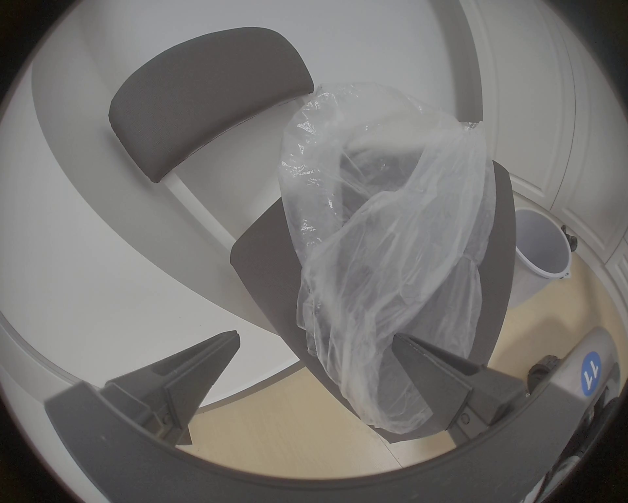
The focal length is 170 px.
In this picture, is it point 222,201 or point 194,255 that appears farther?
point 222,201

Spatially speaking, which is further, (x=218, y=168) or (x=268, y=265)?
(x=218, y=168)

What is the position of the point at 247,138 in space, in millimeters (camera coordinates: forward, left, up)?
(337, 157, 268)

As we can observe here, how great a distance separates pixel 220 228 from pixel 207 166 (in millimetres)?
178

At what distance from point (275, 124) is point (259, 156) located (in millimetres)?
88

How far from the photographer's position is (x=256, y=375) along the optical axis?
0.428 metres

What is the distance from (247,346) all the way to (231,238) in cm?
22.7

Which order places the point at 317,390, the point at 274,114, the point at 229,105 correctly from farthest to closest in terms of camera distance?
the point at 317,390
the point at 274,114
the point at 229,105

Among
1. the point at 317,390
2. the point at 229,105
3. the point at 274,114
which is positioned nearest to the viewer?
the point at 229,105

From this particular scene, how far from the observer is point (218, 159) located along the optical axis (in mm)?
332

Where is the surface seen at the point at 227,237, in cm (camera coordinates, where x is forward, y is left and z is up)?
(30.0, 16.4, 2.8)

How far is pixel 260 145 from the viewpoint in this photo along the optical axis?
1.187ft

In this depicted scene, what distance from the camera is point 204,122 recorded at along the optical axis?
196mm

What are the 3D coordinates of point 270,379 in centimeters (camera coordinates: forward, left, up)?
(48.3, 14.6, -43.2)

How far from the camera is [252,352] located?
1.119 ft

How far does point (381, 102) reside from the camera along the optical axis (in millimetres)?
180

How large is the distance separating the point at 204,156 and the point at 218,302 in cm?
32.4

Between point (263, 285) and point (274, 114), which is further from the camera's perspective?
point (274, 114)

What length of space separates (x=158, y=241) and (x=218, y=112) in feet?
0.725

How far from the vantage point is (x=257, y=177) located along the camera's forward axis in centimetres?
40.1

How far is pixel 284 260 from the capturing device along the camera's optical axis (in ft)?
0.727

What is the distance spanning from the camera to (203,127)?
7.87 inches

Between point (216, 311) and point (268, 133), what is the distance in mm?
401
